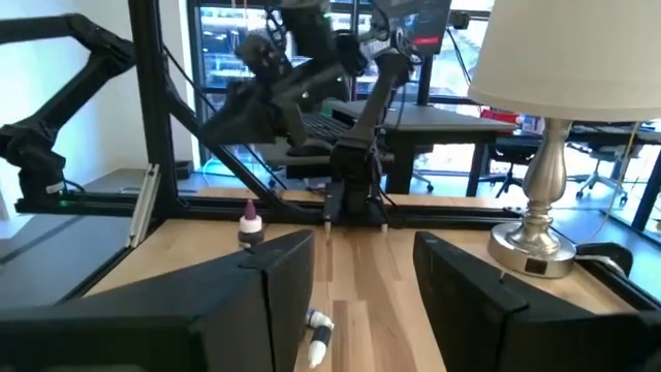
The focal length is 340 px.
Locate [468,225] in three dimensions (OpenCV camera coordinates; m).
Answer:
(0.256, 0.076, 0.651)

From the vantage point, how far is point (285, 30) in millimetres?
407

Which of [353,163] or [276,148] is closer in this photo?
[353,163]

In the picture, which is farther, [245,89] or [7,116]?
[7,116]

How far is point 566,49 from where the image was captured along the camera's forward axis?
37.5 cm

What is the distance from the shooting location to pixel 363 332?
381mm

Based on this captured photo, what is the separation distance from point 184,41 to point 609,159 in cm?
397.7

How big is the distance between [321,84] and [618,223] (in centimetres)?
322.1

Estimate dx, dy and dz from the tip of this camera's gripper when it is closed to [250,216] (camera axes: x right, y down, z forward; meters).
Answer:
(-0.120, 0.019, 0.318)

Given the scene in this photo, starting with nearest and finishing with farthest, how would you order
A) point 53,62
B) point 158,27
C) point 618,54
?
point 618,54, point 158,27, point 53,62

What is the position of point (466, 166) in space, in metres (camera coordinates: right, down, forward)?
(1.353, -0.206, 3.493)

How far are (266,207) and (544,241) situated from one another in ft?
1.585

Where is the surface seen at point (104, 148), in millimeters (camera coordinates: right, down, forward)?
(-2206, -365, 3166)

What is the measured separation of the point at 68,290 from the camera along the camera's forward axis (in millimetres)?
423

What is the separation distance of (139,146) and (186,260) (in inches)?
125.80

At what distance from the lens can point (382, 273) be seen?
0.496 m

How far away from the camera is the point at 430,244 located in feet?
0.302

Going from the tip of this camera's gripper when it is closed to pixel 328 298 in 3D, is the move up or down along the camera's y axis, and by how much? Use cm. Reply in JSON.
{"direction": "down", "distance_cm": 12.6}

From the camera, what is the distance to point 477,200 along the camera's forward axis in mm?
764

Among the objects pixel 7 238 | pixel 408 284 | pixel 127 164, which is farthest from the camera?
pixel 127 164

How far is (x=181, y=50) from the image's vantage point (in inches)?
117.27

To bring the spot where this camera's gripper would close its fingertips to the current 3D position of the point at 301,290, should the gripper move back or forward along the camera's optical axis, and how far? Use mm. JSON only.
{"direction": "back", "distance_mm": 24}

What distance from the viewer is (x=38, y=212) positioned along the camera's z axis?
62.9cm

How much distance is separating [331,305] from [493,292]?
382 mm

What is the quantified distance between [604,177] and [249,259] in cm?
400.1

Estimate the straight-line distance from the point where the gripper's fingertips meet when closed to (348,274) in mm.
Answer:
396
